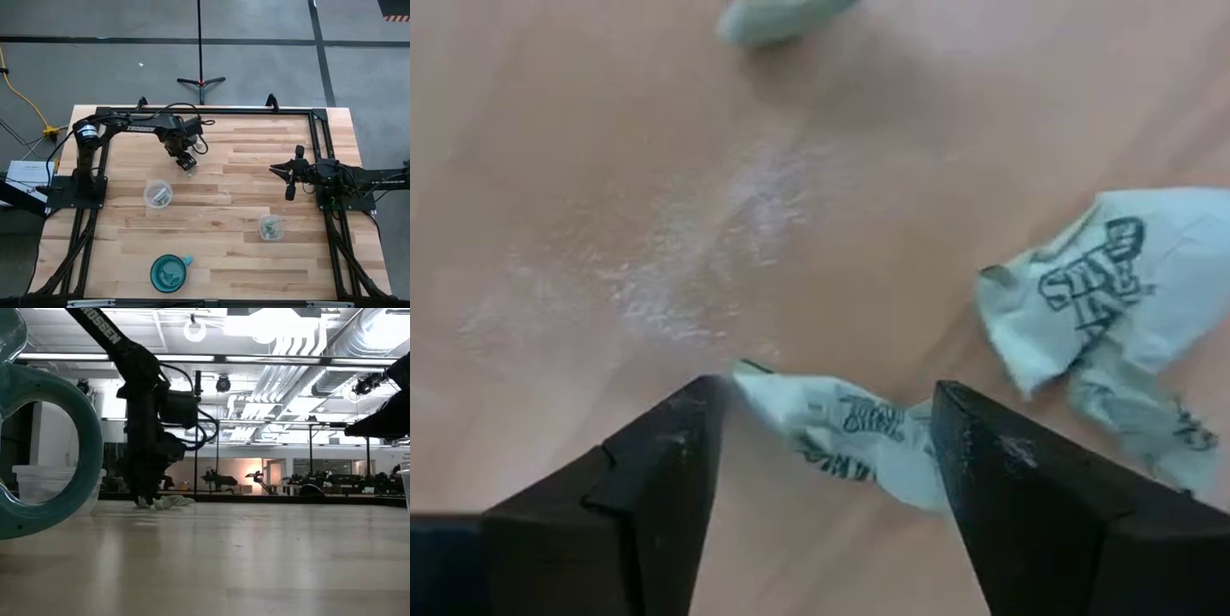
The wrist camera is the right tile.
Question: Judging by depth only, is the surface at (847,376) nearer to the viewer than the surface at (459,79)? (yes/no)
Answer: no

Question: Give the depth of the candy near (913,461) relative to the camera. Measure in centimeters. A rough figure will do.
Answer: 10 centimeters

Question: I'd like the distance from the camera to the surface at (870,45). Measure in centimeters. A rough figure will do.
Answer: 9 centimeters

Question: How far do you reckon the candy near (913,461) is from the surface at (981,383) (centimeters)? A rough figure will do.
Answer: 2 centimeters

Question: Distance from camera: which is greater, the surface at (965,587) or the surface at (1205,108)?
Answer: the surface at (965,587)

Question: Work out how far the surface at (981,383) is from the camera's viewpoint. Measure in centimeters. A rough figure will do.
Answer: 11 centimeters

